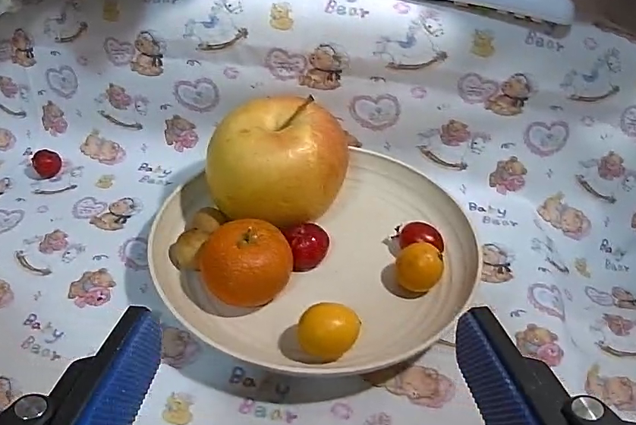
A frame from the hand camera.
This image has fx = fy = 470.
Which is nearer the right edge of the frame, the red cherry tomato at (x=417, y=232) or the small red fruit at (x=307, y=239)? the red cherry tomato
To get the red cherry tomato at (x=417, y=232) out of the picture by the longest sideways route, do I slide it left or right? left
